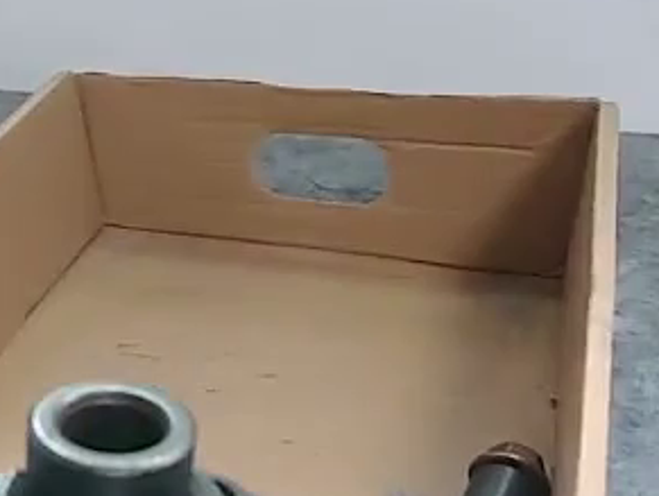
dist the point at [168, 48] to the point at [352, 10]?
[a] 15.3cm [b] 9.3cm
[b] 9.3cm

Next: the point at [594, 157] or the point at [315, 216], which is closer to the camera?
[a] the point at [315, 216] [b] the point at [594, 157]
[b] the point at [594, 157]

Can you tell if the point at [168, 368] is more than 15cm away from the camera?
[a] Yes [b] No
[a] Yes

